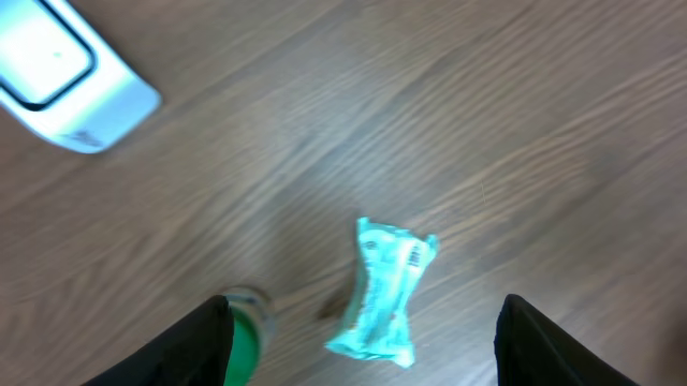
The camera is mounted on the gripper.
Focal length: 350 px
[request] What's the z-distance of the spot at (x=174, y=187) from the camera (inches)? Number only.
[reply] 13
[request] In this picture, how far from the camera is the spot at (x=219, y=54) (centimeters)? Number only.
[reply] 34
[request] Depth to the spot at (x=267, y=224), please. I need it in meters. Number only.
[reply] 0.34
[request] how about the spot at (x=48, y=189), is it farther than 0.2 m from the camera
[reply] Yes.
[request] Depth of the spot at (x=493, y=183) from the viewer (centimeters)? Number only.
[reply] 35
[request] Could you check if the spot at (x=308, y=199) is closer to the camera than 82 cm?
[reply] Yes.
